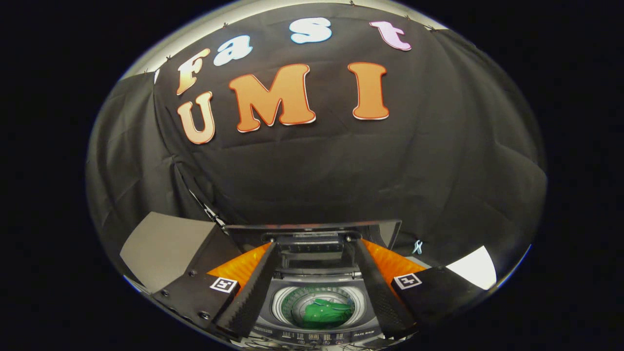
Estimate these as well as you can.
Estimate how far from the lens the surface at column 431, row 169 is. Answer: 27 inches
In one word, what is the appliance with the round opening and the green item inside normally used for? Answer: Washing
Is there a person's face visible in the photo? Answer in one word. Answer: No
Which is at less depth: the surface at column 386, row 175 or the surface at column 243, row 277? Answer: the surface at column 243, row 277
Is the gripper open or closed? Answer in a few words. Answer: It is open
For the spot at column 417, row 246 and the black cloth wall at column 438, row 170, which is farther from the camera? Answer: the spot at column 417, row 246
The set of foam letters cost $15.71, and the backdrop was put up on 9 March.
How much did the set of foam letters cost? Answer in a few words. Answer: $15.71
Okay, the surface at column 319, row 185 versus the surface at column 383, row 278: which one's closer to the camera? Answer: the surface at column 383, row 278
